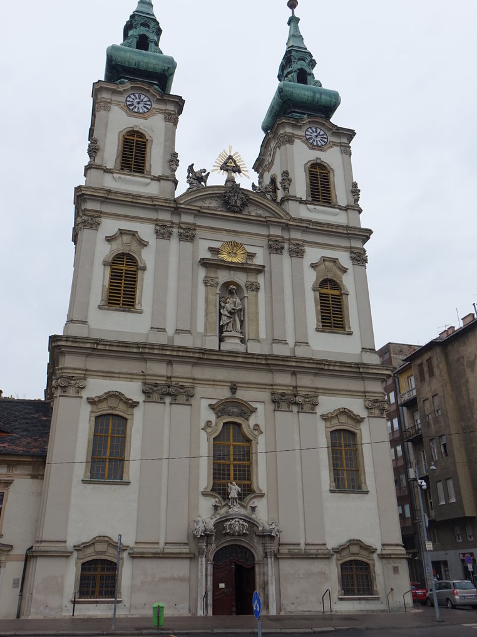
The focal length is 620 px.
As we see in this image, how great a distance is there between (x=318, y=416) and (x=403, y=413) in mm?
25410

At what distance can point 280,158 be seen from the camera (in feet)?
114

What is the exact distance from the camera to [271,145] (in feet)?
121

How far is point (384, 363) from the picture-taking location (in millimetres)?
60812

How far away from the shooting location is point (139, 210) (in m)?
29.6

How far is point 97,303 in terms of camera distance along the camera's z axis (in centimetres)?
2705

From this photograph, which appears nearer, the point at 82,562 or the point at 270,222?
the point at 82,562

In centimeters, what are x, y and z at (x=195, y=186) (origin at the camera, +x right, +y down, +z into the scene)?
(-219, -673, 3156)

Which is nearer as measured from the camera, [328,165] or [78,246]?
[78,246]

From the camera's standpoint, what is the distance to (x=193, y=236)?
29.8 m

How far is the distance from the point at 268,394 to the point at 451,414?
19887mm

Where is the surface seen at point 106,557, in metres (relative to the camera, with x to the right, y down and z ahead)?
(-4.78, 8.62, 22.85)

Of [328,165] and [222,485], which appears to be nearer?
[222,485]

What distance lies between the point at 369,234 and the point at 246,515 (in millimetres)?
16240

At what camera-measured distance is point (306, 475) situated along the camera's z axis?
26.4 metres

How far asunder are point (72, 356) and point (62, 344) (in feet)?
2.08

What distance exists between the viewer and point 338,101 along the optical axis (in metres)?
38.1

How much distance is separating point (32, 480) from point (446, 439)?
27992 mm

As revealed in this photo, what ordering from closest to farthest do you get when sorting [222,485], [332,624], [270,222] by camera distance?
[332,624] < [222,485] < [270,222]

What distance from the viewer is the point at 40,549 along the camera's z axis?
72.7 ft

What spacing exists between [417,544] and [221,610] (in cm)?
3044

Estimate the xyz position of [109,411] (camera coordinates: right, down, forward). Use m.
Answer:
(-5.18, 3.72, 25.03)

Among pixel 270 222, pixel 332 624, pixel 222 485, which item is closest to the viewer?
pixel 332 624
